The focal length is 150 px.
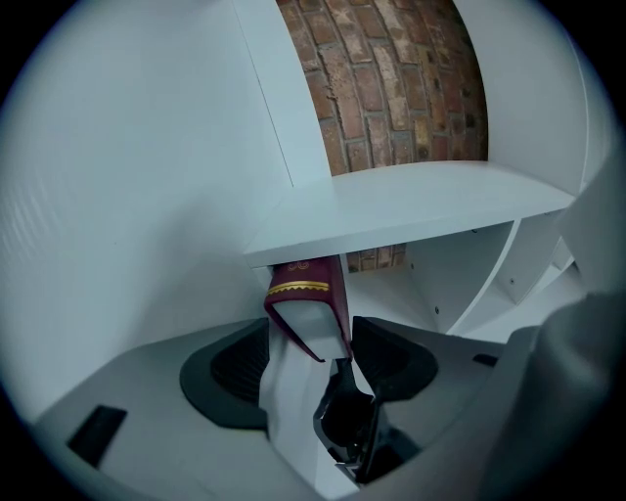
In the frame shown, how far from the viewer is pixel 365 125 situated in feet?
0.879

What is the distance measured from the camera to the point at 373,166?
31.5 cm

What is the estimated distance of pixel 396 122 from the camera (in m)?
0.253

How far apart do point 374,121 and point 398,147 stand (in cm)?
8.5

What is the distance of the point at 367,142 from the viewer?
28.8 centimetres

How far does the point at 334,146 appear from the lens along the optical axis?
11.70 inches

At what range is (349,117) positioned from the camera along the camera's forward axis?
26.1cm

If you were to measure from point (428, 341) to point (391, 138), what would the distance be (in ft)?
1.334

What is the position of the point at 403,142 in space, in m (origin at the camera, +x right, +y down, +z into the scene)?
(0.218, -0.259, 0.280)

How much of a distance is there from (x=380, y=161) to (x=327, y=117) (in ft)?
0.528

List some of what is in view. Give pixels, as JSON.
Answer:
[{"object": "red brick wall", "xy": [391, 88]}, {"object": "dark red hardcover book", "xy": [303, 293]}]

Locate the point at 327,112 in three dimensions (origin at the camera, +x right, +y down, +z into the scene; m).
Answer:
(0.030, -0.304, 0.257)

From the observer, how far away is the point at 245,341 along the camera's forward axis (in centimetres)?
6.3

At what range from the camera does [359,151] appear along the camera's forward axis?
299 mm
